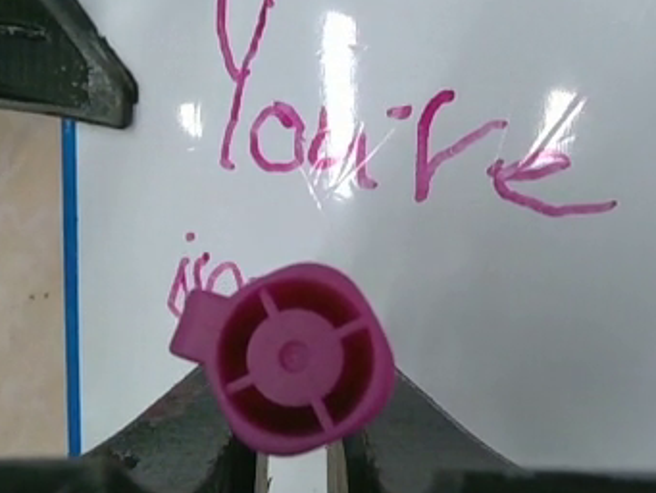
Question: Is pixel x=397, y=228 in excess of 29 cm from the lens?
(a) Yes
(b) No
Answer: b

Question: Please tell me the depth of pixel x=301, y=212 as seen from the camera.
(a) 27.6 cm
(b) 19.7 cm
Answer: b

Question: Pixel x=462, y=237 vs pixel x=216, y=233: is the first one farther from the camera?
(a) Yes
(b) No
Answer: b

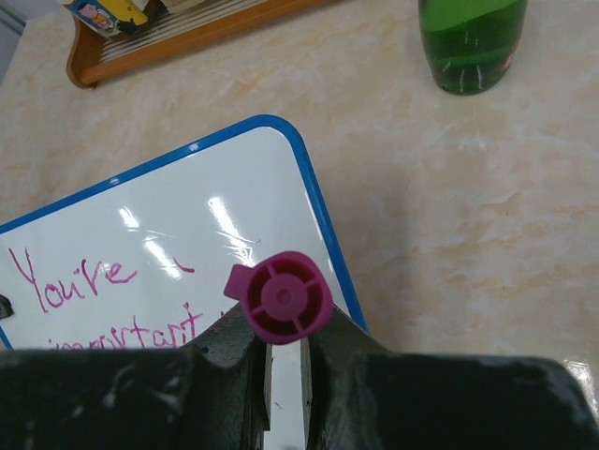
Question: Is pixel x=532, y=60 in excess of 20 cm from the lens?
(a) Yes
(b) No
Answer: a

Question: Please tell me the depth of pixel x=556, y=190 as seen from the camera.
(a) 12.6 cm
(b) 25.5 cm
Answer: b

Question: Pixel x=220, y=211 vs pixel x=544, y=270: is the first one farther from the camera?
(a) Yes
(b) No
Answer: b

